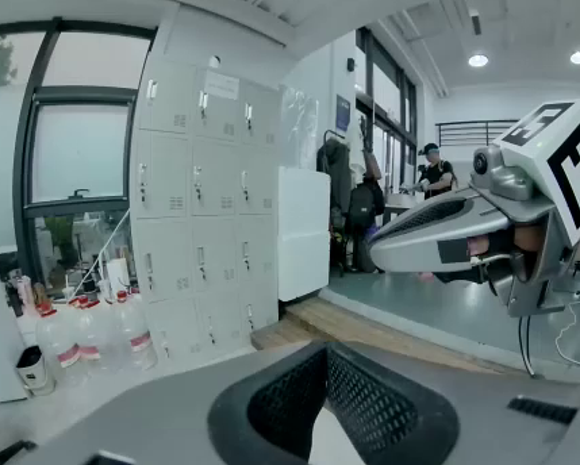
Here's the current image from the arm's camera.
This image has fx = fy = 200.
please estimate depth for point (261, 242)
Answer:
The depth is 1488 millimetres.
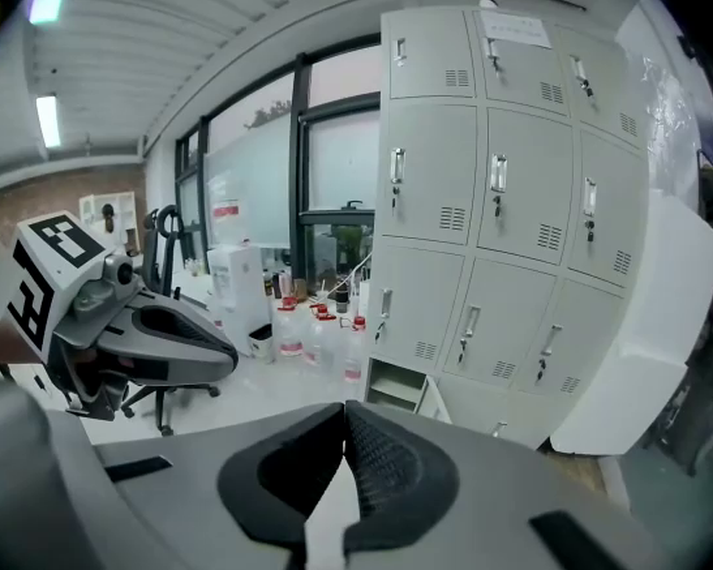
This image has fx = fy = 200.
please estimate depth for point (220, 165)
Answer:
The depth is 1978 millimetres.
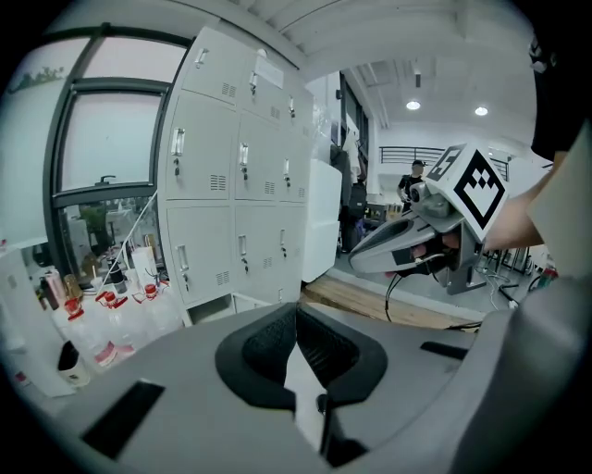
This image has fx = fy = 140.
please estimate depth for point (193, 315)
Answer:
The depth is 724 millimetres.
